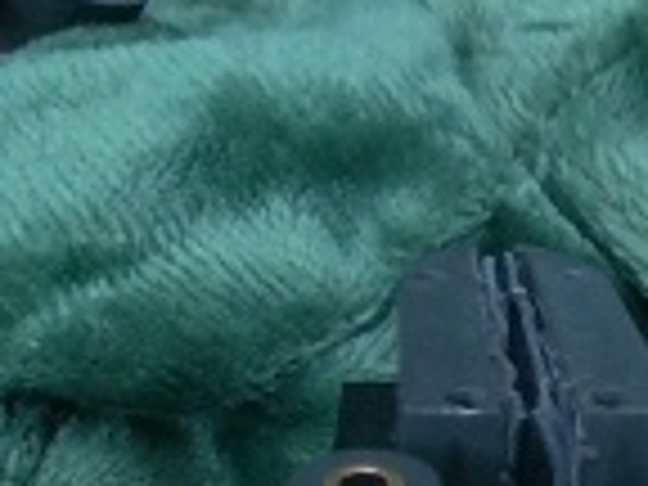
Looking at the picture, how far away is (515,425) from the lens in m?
0.081

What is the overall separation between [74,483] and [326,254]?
3.2 centimetres

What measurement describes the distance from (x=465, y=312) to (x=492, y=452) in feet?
0.054

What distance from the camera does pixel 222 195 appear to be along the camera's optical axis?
97 mm

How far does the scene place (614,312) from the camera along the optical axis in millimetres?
87

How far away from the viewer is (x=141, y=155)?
0.096m

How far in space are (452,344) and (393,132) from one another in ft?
0.082

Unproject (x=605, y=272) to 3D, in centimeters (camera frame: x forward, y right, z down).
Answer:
(10.0, 2.9, 0.3)

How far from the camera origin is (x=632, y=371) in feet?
0.257

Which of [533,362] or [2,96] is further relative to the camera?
[2,96]

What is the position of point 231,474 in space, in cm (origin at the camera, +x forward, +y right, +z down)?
(10.2, -0.9, 2.4)

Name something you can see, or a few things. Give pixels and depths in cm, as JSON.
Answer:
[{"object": "plush", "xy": [587, 15], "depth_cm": 10.4}]

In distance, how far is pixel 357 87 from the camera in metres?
0.100

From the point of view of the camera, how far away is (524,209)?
101mm

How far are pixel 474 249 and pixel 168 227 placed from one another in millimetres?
31

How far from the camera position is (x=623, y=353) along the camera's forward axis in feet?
0.267
